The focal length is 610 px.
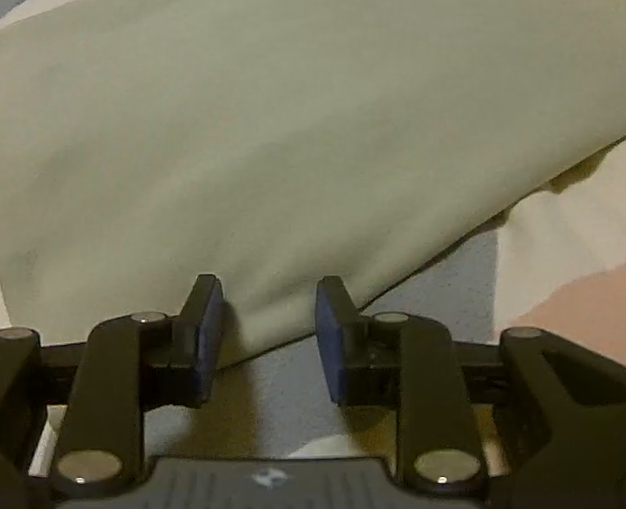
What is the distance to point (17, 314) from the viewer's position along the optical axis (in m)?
0.16

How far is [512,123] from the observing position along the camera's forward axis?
0.592 feet

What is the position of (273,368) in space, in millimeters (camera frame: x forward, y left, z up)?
(147, 9, -28)

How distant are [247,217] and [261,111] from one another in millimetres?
40

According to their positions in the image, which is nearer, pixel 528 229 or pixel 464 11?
pixel 528 229

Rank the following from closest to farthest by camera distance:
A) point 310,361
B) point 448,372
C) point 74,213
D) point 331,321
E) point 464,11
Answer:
point 448,372 < point 331,321 < point 310,361 < point 74,213 < point 464,11

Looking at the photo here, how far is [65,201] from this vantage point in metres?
0.17

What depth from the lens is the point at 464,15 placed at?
21.0cm

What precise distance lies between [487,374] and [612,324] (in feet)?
0.18

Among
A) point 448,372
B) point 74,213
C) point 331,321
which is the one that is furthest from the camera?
point 74,213

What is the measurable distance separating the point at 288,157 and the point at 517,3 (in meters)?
0.12

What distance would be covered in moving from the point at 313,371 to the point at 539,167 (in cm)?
8.8

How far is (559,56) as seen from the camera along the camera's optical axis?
0.20m

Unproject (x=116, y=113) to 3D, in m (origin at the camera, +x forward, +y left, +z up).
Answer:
(0.191, 0.065, 0.046)

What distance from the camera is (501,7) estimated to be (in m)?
0.21

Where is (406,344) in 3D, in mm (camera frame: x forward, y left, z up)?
(99, -15, -15)

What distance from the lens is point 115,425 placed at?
72 mm

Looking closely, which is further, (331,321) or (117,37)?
(117,37)

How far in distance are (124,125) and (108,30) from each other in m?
0.06

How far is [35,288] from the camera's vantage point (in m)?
0.16

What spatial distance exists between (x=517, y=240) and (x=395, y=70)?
7.4cm

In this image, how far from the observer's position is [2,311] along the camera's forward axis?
0.16 metres

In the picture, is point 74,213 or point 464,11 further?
point 464,11
